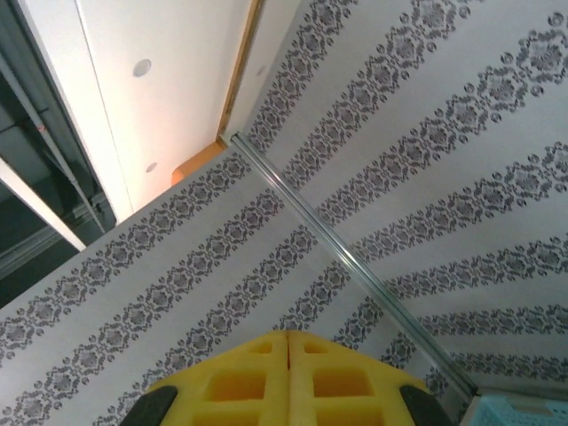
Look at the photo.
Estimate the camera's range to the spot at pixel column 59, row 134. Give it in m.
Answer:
about 3.24 m
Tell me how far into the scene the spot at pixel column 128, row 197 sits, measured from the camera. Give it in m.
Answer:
about 3.68 m
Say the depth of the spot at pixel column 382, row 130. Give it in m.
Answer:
about 0.64 m
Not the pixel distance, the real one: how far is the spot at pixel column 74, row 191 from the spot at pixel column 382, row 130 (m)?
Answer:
about 3.74 m
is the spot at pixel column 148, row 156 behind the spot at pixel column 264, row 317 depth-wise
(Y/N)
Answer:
Y
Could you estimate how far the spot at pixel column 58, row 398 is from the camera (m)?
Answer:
about 0.68 m
